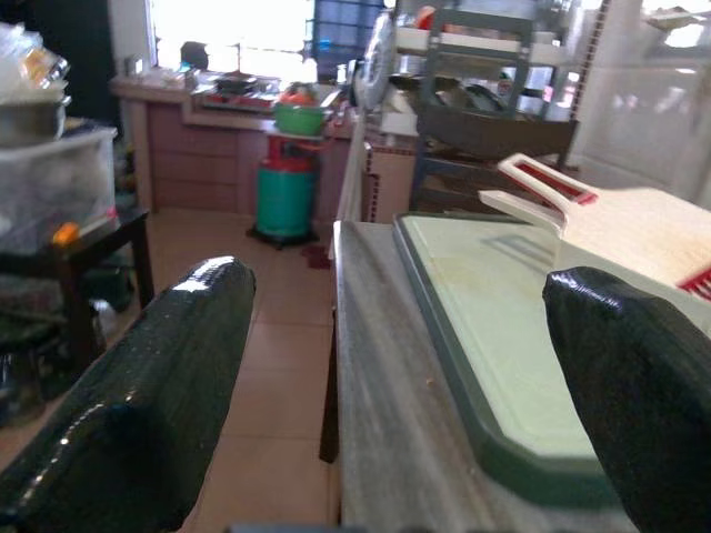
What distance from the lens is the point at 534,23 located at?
1.161m

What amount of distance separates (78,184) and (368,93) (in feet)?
2.637

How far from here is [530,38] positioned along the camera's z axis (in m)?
1.169

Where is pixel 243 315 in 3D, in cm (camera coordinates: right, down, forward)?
(-2.3, 1.1, 9.4)

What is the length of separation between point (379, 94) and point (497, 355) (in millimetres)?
1045

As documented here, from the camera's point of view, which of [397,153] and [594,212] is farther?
[397,153]

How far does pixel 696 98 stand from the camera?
832 millimetres

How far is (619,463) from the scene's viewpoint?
76 mm

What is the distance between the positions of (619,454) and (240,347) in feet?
0.233

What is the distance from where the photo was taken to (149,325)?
6.9 centimetres

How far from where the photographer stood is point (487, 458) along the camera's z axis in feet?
0.714

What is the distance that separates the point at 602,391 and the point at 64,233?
1.294 metres

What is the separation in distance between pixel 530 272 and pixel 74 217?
3.901 feet

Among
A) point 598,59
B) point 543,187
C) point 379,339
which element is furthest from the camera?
point 598,59

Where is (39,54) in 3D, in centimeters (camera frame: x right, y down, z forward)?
(-75.9, -49.4, 108.1)

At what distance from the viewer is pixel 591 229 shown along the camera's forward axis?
351 mm

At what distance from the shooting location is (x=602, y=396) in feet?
0.261

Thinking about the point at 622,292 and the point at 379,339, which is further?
the point at 379,339

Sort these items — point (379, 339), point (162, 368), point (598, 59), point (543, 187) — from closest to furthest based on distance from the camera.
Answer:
point (162, 368) → point (379, 339) → point (543, 187) → point (598, 59)

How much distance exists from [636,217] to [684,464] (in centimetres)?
34.9

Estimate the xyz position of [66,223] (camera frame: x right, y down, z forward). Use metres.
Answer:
(-0.741, -0.096, 1.149)

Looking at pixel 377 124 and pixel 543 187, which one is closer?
pixel 543 187

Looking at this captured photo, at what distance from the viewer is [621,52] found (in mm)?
1076
